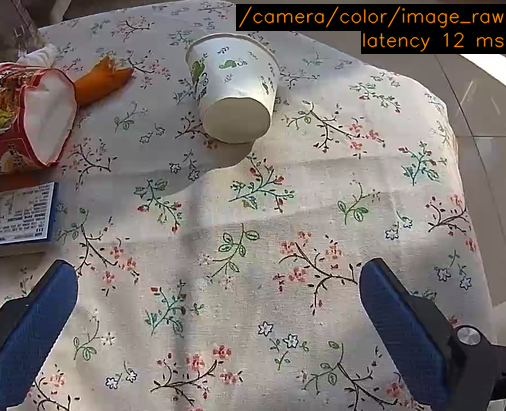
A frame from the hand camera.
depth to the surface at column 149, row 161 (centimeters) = 27.7
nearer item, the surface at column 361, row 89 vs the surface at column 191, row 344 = surface at column 191, row 344
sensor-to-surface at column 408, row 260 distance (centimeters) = 21.3
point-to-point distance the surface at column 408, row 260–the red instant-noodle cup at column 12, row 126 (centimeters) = 30.7
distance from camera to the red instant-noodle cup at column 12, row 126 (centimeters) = 22.1
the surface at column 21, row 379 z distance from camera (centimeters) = 6.6
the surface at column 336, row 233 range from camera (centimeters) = 23.1
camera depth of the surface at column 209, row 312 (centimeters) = 21.5
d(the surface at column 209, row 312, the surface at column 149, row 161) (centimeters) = 13.4
